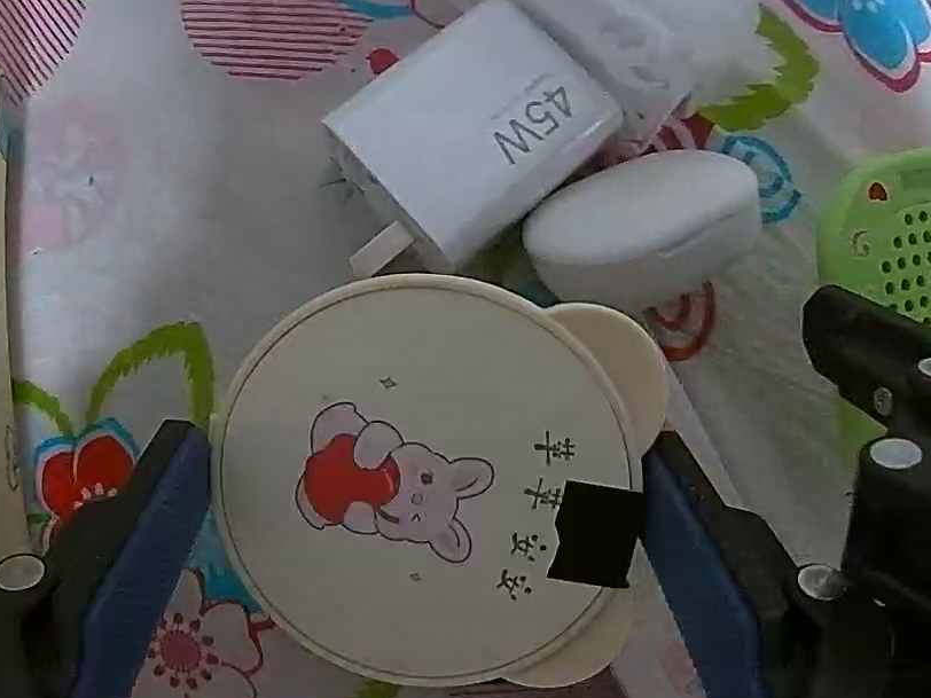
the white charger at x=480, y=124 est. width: 58 millimetres
